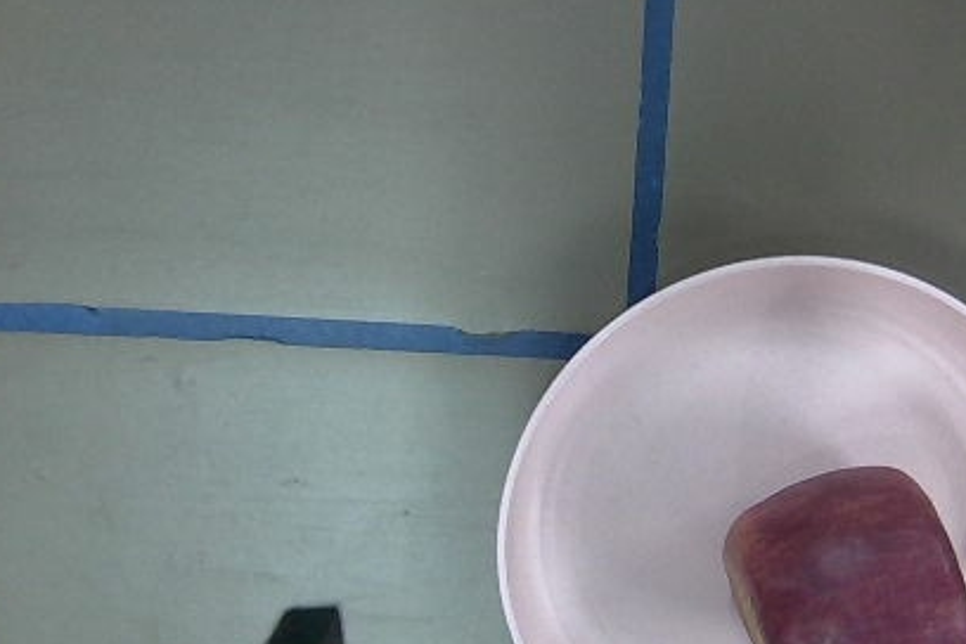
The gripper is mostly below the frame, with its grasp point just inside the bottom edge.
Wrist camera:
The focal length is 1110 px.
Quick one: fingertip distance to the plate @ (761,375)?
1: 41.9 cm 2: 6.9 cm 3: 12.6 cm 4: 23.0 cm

4: 23.0 cm

